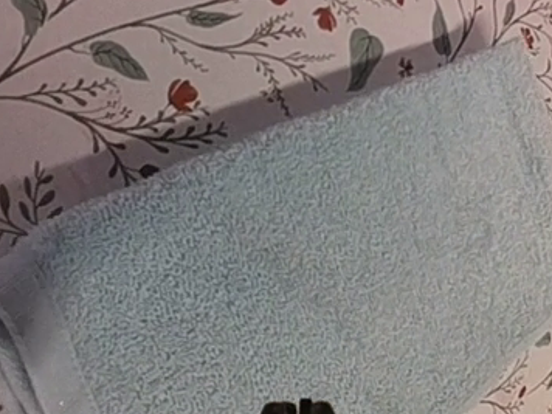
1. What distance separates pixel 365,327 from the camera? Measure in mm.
I'd estimate 202 millimeters.
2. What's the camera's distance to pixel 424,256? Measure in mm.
I'd estimate 222 millimeters.
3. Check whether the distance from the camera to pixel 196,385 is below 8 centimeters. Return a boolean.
false
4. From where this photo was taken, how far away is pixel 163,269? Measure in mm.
Estimated at 164 millimeters.
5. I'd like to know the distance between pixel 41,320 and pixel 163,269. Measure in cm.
Roughly 4.2 centimeters in a straight line.
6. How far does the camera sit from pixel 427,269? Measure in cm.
22.3 centimeters from the camera.
